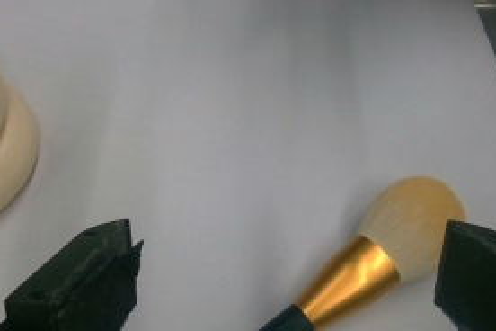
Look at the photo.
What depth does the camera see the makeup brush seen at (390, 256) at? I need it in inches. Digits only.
6.9
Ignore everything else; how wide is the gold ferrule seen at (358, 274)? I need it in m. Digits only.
0.024
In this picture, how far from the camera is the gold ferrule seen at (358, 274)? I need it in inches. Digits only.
6.9
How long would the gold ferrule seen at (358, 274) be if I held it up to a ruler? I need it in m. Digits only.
0.045
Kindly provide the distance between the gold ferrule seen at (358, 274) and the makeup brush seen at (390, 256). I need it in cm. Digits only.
1.7
